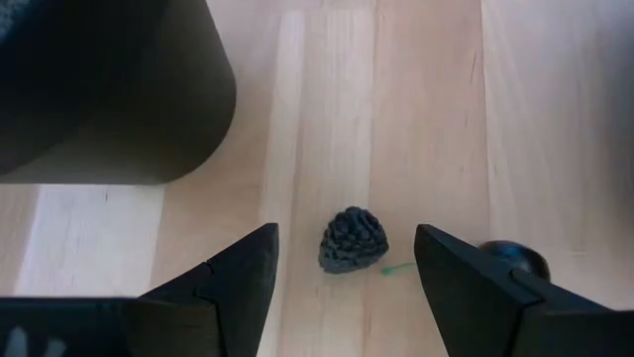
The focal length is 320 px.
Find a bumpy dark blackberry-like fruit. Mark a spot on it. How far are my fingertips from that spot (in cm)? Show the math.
Where the fingertips would meet: at (349, 238), depth ≈ 11.0 cm
Bumpy dark blackberry-like fruit: at (353, 247), depth ≈ 11.5 cm
Ahead = object depth - fingertip depth = 11.5 - 11.0 = 0.5 cm
Right of the fingertips ≈ 0.2 cm
Down from the fingertips ≈ 0.4 cm
Straight-line distance = √(ahead² + right² + down²) = √(0.5² + 0.2² + 0.4²) = 0.7 cm
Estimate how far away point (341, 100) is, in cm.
14.4
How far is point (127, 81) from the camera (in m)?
0.074
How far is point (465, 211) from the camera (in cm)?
12.8
